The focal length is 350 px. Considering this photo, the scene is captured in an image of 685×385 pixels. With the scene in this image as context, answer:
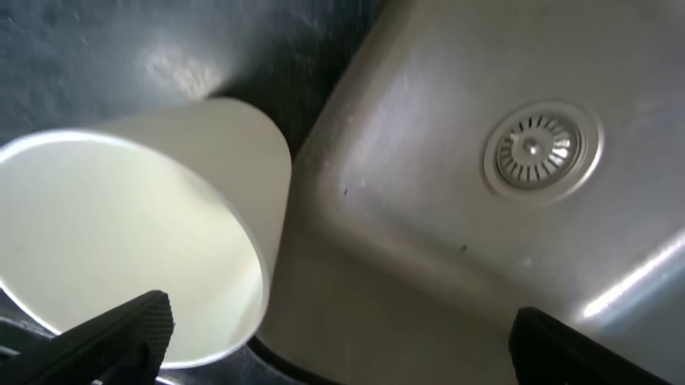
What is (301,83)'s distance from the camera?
15.7 centimetres

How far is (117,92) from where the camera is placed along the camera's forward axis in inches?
6.36

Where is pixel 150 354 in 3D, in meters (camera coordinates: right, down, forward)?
(-0.047, 0.040, 0.087)

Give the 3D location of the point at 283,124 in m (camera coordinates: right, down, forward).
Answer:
(-0.027, -0.034, 0.167)

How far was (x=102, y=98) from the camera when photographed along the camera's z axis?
0.535 feet

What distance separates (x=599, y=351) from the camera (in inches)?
2.77

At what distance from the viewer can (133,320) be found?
0.261 ft

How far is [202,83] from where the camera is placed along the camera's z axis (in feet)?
0.518

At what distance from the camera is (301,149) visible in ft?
0.569

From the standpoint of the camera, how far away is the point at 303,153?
0.175 meters

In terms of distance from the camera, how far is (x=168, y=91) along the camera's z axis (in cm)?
16.0

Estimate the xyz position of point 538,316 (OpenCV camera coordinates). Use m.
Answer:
(0.050, 0.030, 0.087)

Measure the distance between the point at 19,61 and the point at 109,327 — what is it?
6.07 inches
